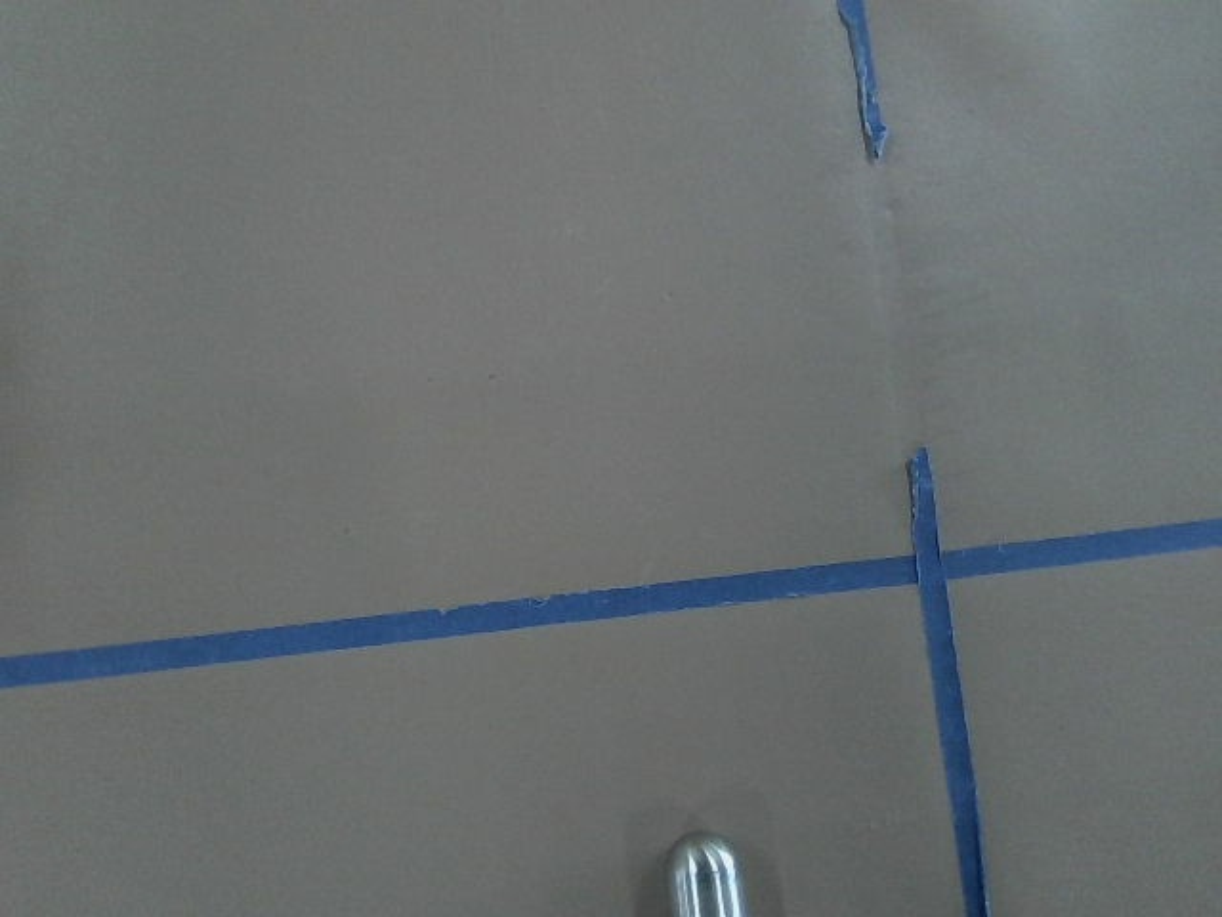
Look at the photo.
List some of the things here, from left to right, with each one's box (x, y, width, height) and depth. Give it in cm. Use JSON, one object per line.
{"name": "blue tape strip", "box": [0, 556, 916, 132], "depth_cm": 29.3}
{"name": "blue tape strip", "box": [838, 0, 50, 159], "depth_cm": 32.6}
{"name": "blue tape strip", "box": [909, 449, 80, 468], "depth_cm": 30.6}
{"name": "blue tape strip", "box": [943, 520, 279, 59], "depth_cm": 31.3}

